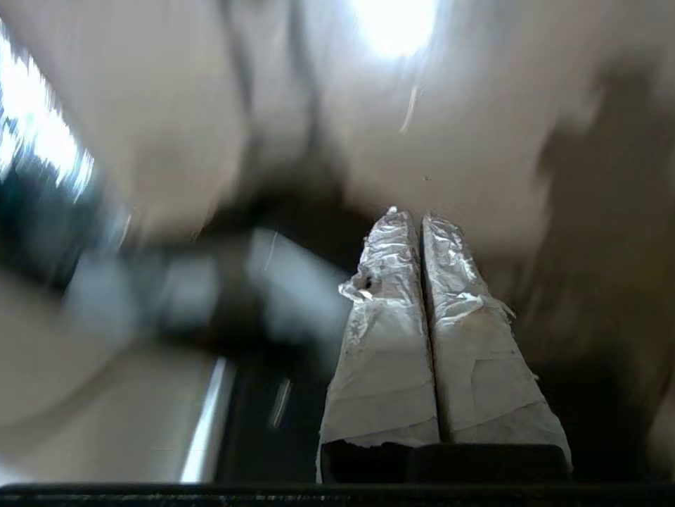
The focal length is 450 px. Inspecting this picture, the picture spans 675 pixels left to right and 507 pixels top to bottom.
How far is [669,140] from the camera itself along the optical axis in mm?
512

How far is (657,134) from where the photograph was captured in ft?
1.687

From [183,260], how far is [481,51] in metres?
0.426

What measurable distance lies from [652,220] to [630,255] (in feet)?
0.188

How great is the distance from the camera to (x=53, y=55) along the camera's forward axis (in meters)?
0.717

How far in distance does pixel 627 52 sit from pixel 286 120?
1.437 ft

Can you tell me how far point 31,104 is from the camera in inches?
28.75

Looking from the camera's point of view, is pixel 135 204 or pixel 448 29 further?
pixel 135 204

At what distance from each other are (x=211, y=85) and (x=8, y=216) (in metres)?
0.402

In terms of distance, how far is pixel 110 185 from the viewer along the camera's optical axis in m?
0.801

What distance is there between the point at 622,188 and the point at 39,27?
2.821ft

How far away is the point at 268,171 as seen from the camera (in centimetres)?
69.7

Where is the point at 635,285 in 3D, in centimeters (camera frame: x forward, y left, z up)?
(60.6, -42.4, -4.6)

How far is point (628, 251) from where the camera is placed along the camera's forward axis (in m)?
0.586

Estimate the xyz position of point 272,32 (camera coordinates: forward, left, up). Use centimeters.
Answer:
(60.1, 8.5, 29.0)

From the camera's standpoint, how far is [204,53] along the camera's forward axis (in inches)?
25.28

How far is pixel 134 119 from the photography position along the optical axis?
725 millimetres

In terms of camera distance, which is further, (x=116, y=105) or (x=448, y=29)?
(x=116, y=105)

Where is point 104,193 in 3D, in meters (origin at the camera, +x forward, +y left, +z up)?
(0.799, 0.395, 0.101)

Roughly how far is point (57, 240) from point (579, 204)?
81.0 centimetres
